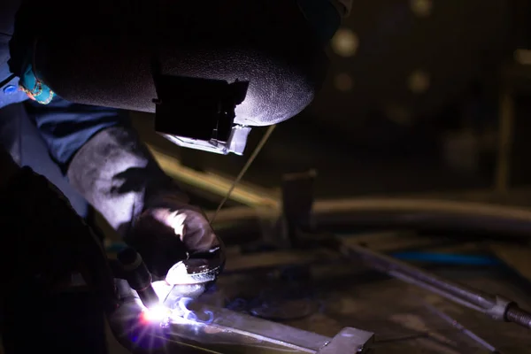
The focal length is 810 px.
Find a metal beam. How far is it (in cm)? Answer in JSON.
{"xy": [214, 182], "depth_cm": 199.7}
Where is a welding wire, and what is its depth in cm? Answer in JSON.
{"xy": [244, 170], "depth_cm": 140.5}
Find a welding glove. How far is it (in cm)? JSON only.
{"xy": [142, 201], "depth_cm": 142.6}
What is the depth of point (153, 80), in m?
1.18
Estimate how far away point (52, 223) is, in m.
1.17
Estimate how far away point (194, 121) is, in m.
1.17
